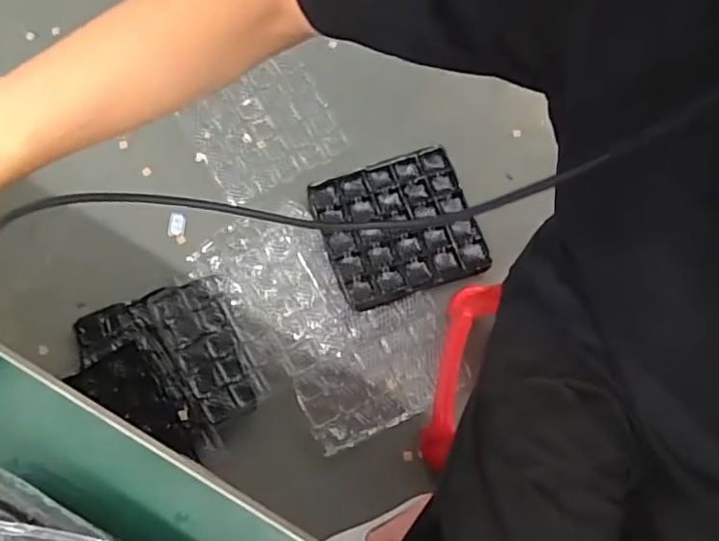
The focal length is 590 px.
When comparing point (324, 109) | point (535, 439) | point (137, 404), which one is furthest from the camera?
point (324, 109)

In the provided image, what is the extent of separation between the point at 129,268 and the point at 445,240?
588mm

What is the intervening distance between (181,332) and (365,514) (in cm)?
44.9

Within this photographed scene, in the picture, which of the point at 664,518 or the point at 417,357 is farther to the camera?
the point at 417,357

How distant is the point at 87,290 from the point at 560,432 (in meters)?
0.92

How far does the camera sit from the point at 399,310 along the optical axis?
3.501ft

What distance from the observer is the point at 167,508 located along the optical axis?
0.34 meters

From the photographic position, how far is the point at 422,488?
40.08 inches

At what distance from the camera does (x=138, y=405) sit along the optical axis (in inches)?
39.97

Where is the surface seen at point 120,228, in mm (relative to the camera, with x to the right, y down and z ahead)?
(-438, -76, 1077)

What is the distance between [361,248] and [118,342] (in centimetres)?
45.9

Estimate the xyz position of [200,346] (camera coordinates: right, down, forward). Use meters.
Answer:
(-0.279, 0.134, 1.033)

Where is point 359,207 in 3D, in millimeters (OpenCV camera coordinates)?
(1, -118, 1103)

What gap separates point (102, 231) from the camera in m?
1.06

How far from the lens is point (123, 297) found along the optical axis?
1.11m

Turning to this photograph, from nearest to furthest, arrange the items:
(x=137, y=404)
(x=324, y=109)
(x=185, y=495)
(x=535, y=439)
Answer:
(x=185, y=495) < (x=535, y=439) < (x=137, y=404) < (x=324, y=109)

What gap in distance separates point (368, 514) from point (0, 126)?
2.828 ft

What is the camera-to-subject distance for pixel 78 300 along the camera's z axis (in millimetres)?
1076

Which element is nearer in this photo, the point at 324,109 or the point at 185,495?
the point at 185,495

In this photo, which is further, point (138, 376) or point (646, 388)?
point (138, 376)

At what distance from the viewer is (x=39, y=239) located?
101.9cm

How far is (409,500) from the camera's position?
100.3 cm

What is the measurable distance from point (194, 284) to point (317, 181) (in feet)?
0.95
